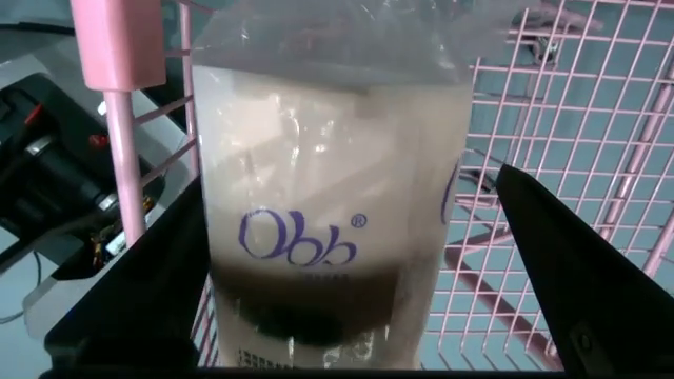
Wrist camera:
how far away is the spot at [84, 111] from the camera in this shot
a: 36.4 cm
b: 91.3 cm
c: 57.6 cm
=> c
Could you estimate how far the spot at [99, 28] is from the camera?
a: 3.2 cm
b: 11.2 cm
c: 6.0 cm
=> b
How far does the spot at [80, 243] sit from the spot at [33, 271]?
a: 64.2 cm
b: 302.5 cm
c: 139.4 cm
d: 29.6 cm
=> d
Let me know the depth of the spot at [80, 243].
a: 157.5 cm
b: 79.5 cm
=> b
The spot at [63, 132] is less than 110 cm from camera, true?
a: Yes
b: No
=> a
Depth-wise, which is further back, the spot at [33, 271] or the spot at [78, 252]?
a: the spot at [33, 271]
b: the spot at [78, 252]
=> a
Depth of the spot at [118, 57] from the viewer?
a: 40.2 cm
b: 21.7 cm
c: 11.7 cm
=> c
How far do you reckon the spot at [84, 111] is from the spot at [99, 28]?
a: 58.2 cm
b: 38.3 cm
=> a
